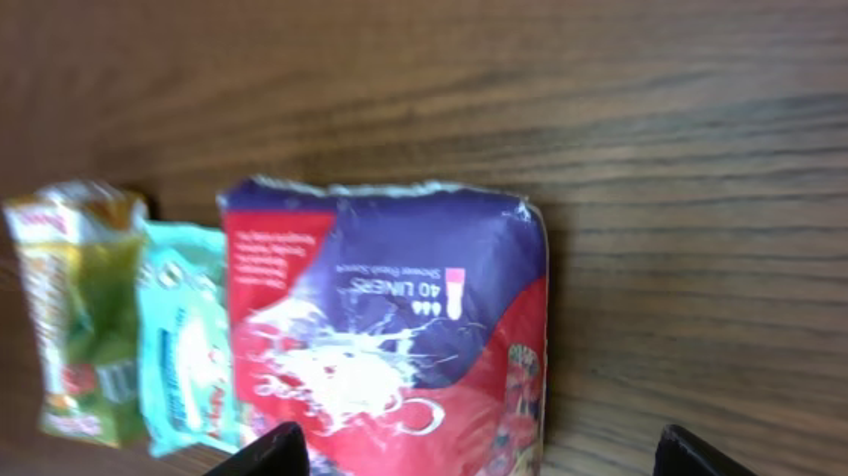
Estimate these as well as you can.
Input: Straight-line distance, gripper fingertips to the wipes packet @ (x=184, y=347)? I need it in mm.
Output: 205mm.
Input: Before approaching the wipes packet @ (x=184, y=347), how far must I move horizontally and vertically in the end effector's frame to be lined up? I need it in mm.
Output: 145mm to the left; 63mm down.
